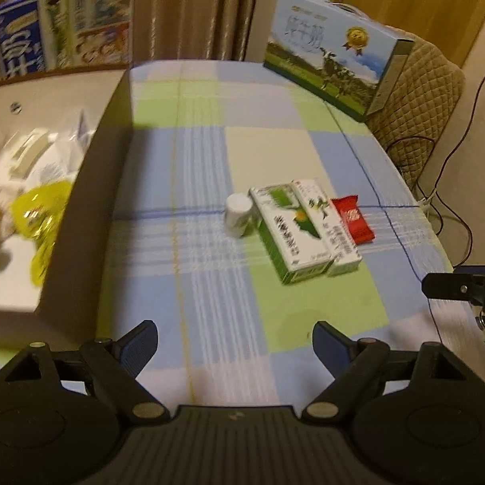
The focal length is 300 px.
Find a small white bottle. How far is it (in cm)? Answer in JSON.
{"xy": [237, 204], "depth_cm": 30.3}
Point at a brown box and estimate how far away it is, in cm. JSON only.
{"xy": [62, 319], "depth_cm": 17.4}
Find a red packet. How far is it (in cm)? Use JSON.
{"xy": [353, 218], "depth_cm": 35.0}
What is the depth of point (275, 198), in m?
0.334
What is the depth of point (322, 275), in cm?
32.3
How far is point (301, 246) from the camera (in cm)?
30.3
